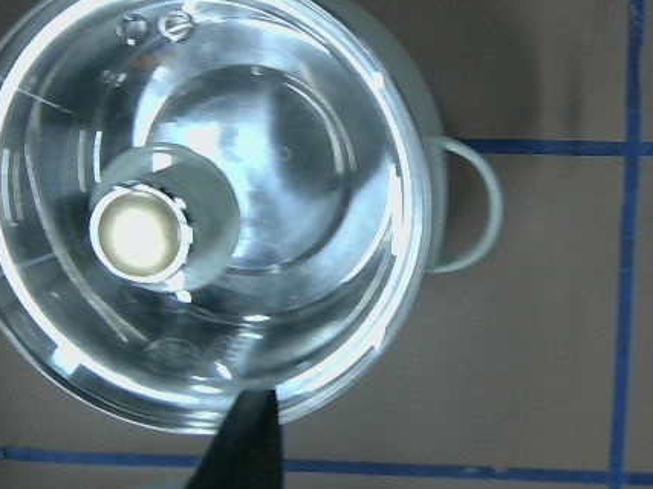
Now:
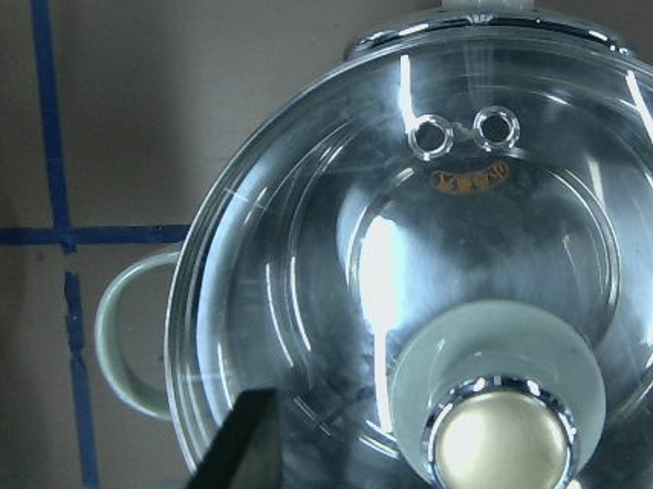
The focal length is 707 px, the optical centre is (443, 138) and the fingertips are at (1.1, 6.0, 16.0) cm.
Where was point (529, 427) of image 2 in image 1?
[164, 222]
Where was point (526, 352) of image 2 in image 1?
[183, 178]
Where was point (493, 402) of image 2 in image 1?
[147, 200]
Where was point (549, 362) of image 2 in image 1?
[196, 187]
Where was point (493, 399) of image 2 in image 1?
[147, 198]
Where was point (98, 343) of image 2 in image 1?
out of view
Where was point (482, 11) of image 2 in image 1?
out of view
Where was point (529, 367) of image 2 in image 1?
[181, 188]
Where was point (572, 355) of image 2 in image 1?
[215, 185]
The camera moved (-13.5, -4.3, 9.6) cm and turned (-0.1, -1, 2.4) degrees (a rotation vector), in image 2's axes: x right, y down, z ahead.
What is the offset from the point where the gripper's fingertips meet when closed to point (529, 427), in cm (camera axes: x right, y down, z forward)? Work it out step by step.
In image 1: (164, 222)
Lens distortion: small
With the camera's turn undone = (164, 222) rotated by (0.1, 1, -2.4) degrees = (182, 231)
Shift in x = 182 - 529 = -347 px
Pixels from centre = 182 - 443 = -261 px
Depth = (focal length * move right - pixels from centre * move ahead) / shift = (707 * (-13.5) - (-261) * 9.6) / (-347) = (-9544.5 - (-2505.6)) / (-347) = -7038.9 / (-347) = 20.3 cm
Right of the camera = (x - centre x) * depth / focal length = (529 - 443) * 20.3 / 707 = 2.5 cm
Down from the camera = (y - centre y) * depth / focal length = (427 - 138) * 20.3 / 707 = 8.3 cm
Offset = (right, down, depth) - fingertips = (2.5, 8.3, 20.3) - (1.1, 6.0, 16.0) = (1.4, 2.3, 4.3) cm
If I closed now, would that point be between the fingertips? no
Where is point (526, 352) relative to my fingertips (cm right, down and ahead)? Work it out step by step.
In image 1: (183, 178)
Lens distortion: small
With the camera's turn undone = (183, 178) rotated by (0.1, 1, -2.4) degrees = (199, 187)
Shift in x = 199 - 526 = -327 px
Pixels from centre = 199 - 443 = -244 px
Depth = (focal length * move right - pixels from centre * move ahead) / shift = (707 * (-13.5) - (-244) * 9.6) / (-327) = (-9544.5 - (-2342.4)) / (-327) = -7202.1 / (-327) = 22.0 cm
Right of the camera = (x - centre x) * depth / focal length = (526 - 443) * 22.0 / 707 = 2.6 cm
Down from the camera = (y - centre y) * depth / focal length = (352 - 138) * 22.0 / 707 = 6.7 cm
Offset = (right, down, depth) - fingertips = (2.6, 6.7, 22.0) - (1.1, 6.0, 16.0) = (1.5, 0.7, 6.0) cm
If I closed now, would that point be between the fingertips? no
